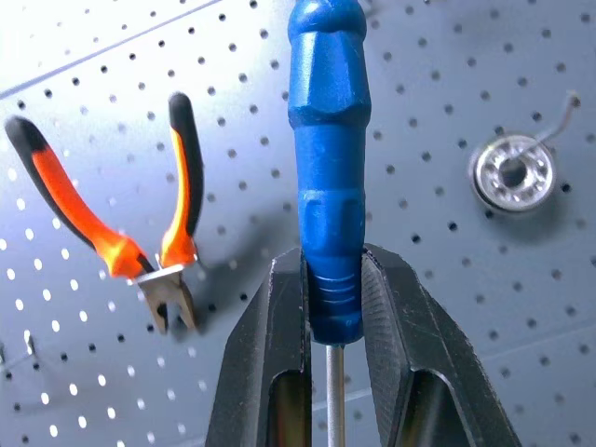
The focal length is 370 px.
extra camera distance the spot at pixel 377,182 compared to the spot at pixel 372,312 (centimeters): 17
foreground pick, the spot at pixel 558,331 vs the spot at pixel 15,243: spot at pixel 558,331
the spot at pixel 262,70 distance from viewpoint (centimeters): 27
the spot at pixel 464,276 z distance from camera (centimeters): 25
